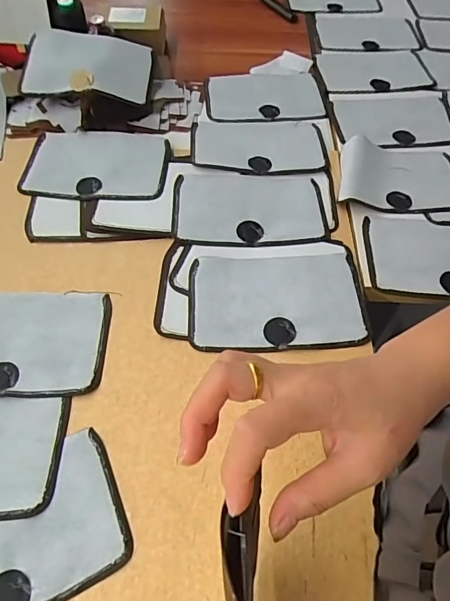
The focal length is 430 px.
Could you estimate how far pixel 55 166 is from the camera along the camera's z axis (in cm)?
66.4

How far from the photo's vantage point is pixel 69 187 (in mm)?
650

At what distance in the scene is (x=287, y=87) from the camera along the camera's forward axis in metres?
0.809

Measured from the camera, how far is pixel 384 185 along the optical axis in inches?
25.95

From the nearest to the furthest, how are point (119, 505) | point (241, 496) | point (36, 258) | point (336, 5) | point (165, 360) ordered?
1. point (241, 496)
2. point (119, 505)
3. point (165, 360)
4. point (36, 258)
5. point (336, 5)

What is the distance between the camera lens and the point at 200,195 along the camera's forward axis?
65.3cm

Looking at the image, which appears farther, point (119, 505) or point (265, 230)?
point (265, 230)

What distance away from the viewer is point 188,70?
0.882 m

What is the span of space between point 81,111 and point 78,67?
6.8 cm

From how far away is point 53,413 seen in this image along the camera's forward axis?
0.474 metres

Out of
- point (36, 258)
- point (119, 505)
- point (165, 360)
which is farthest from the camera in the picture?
point (36, 258)

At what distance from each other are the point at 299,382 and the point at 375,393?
0.038m

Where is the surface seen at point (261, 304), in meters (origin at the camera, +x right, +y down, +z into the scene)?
(0.046, 0.005, 0.553)

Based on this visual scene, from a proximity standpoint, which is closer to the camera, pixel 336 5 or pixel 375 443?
pixel 375 443

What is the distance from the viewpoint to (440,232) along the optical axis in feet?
2.057

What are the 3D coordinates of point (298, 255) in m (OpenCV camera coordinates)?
(0.101, -0.062, 0.595)

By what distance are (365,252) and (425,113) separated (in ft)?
1.135

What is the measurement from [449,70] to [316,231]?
0.499 meters

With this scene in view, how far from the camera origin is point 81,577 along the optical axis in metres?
0.395

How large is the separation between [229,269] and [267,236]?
0.079m

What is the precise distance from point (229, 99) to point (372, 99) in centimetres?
25.9

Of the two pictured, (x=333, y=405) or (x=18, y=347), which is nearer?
(x=333, y=405)

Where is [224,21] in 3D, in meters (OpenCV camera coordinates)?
(-0.001, -0.602, 0.940)
